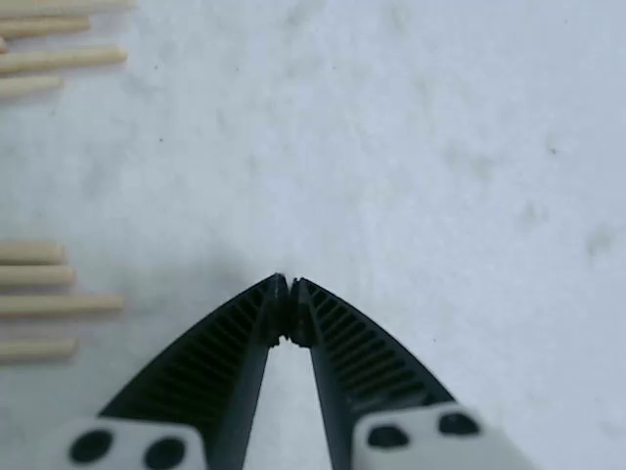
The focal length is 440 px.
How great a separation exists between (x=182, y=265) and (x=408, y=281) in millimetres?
73

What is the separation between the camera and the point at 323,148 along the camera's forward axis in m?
0.147

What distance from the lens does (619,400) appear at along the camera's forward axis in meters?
0.160

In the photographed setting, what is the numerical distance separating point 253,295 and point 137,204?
47 mm

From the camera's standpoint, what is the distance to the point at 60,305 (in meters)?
0.125

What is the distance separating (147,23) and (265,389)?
119 mm

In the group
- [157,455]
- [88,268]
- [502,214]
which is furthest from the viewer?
[502,214]

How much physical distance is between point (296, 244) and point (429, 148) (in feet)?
0.191

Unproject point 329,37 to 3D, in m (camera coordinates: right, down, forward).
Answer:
(0.007, -0.065, 0.152)

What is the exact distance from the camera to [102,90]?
134 mm

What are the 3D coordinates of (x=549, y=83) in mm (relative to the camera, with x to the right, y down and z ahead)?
(91, -54, 168)

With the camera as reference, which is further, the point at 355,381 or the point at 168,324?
the point at 168,324

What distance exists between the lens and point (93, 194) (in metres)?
0.131

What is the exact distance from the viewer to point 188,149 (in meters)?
0.138

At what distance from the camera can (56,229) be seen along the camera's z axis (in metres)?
0.128

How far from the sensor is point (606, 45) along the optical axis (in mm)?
176

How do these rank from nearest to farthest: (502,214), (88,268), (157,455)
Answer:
1. (157,455)
2. (88,268)
3. (502,214)

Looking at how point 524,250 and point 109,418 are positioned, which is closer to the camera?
point 109,418

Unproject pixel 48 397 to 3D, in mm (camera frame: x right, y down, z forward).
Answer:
(-72, 47, 123)

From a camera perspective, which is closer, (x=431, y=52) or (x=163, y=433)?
(x=163, y=433)

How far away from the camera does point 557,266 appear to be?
16.1cm

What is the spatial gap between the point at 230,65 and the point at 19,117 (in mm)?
64

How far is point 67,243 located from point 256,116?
68mm
